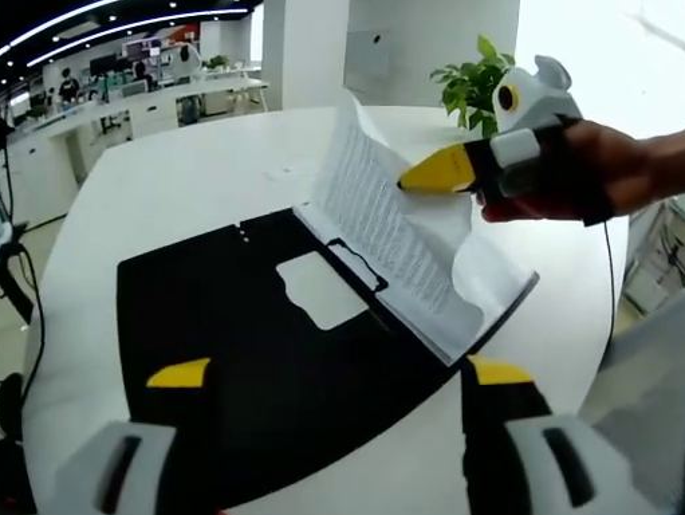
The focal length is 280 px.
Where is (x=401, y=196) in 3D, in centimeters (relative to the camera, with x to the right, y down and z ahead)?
(4.0, -4.1, 18.6)

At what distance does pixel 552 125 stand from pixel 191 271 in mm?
382

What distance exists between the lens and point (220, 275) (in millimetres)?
303

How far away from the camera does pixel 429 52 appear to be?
2.212 m

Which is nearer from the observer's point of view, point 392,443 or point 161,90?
point 392,443

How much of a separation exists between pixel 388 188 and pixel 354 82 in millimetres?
3660

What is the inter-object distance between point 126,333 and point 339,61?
314.7 cm

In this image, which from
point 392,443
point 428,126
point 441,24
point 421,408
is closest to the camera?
point 392,443

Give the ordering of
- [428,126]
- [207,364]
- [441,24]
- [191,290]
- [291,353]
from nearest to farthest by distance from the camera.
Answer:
[207,364], [291,353], [191,290], [428,126], [441,24]

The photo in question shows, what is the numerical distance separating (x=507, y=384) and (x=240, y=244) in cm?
33.3

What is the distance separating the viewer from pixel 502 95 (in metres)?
0.188

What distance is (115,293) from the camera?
0.259m

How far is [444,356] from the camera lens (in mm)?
237

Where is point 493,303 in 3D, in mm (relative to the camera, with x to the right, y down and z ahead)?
(168, 54, 281)

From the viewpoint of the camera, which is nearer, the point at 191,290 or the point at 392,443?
the point at 392,443

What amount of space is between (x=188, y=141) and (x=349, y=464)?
0.834m

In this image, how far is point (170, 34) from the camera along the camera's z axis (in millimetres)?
4264

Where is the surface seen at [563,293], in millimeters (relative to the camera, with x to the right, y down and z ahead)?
(315, 58, 311)

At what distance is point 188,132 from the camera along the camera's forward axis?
2.506ft

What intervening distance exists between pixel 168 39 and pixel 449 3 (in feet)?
21.611

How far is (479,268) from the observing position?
325 millimetres

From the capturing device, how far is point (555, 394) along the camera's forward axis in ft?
0.655

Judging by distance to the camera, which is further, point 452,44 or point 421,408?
point 452,44
